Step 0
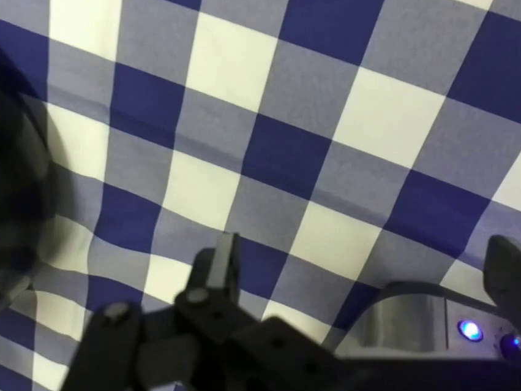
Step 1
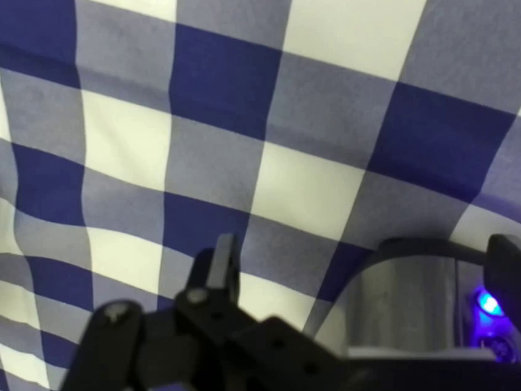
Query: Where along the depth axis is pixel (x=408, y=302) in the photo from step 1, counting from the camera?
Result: 178 mm
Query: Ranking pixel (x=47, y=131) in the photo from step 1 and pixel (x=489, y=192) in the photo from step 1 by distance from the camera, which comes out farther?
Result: Pixel (x=47, y=131) in the photo from step 1
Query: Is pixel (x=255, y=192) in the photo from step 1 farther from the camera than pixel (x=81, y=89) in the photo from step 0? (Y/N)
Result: N
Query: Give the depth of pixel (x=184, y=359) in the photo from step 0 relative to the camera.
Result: 114 mm
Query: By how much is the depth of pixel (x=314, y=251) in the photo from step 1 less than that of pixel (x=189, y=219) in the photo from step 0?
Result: 75 mm
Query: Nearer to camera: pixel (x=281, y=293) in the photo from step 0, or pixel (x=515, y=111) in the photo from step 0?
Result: Pixel (x=515, y=111) in the photo from step 0
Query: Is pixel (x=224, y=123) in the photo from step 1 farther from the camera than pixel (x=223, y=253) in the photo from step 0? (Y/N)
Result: Y
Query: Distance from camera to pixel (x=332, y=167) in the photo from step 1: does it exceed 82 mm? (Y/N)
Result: Y
